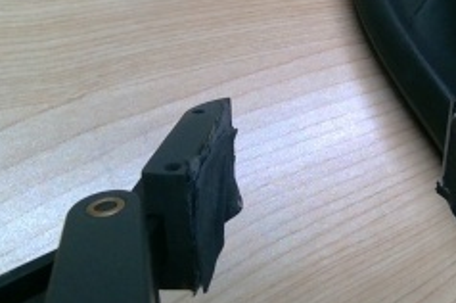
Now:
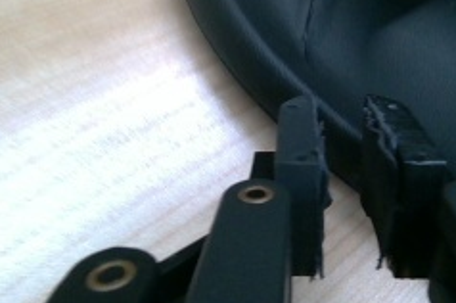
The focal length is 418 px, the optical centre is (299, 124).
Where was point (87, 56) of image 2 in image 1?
[297, 21]
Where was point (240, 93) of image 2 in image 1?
[382, 62]
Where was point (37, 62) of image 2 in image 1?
[271, 17]
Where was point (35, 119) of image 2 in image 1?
[268, 47]
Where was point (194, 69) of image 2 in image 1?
[356, 42]
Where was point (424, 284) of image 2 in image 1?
out of view
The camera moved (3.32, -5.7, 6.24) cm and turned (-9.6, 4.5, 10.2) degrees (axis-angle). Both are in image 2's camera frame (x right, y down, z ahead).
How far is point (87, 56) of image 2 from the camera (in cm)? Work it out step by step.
Match in image 1: (297, 21)
Lens distortion: small
Without the rotation = (297, 21) rotated by (9.6, -4.5, -10.2) degrees = (237, -53)
Disparity in x = 237 - 87 = 150 px
Pixels from centre = 237 - 299 = -62 px
Depth = (focal length · move right - pixels from centre · move ahead) / disparity = (418 · 3.32 - (-62) · 6.24) / 150 = (1387.76 - (-386.88)) / 150 = 1774.64 / 150 = 11.8 cm
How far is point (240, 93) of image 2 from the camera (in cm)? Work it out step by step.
Match in image 1: (382, 62)
Lens distortion: small
Without the rotation = (382, 62) rotated by (9.6, -4.5, -10.2) degrees = (332, -22)
Disparity in y = -22 - 93 = -115 px
Pixels from centre = -22 - 124 = -146 px
Depth = (focal length · move down - pixels from centre · move ahead) / disparity = (418 · (-5.7) - (-146) · 6.24) / (-115) = (-2382.6 - (-911.04)) / (-115) = -1471.56 / (-115) = 12.8 cm
